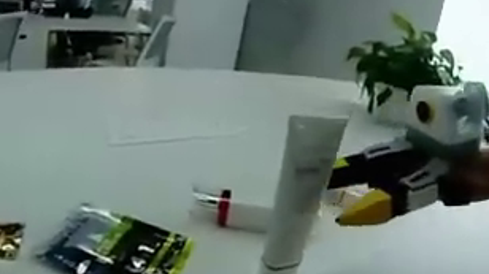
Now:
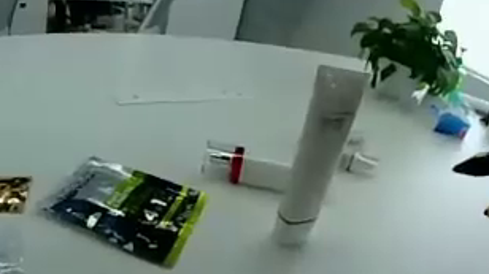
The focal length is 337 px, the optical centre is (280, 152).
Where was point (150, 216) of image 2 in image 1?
[137, 263]
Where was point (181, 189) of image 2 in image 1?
[169, 234]
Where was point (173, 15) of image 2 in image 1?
[172, 44]
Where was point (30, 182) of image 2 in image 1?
[24, 229]
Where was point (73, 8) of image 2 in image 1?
[74, 38]
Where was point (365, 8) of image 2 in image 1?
[363, 29]
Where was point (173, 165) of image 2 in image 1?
[162, 209]
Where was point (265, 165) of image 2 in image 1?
[251, 208]
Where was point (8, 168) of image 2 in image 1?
[4, 214]
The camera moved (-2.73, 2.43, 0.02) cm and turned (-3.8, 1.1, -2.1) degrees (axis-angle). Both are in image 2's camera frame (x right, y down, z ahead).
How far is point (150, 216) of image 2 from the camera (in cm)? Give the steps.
Same point in image 1: (137, 263)
Lens distortion: too large to triangulate
Estimated depth ≈ 32.0 cm
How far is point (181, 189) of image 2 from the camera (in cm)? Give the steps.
Same point in image 1: (169, 234)
Lens distortion: too large to triangulate
Estimated depth ≈ 37.5 cm
